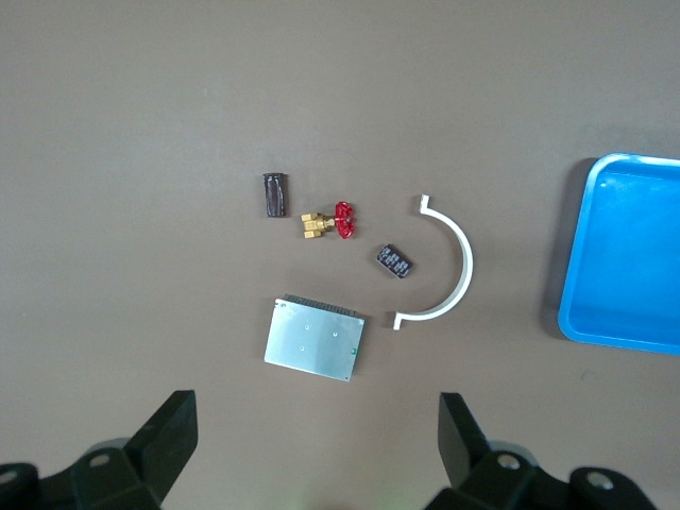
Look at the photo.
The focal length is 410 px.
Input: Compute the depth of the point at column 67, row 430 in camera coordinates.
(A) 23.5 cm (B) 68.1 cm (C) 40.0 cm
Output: (B) 68.1 cm
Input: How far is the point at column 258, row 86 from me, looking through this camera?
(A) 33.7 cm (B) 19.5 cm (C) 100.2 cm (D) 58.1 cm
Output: (D) 58.1 cm
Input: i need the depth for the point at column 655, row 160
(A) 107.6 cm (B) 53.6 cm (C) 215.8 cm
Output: (B) 53.6 cm
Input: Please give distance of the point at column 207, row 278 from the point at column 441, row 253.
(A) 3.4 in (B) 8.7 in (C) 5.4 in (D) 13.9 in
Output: (D) 13.9 in
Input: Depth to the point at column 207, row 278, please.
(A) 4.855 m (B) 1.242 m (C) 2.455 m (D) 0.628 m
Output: (D) 0.628 m
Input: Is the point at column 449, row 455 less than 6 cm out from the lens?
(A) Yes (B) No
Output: (B) No
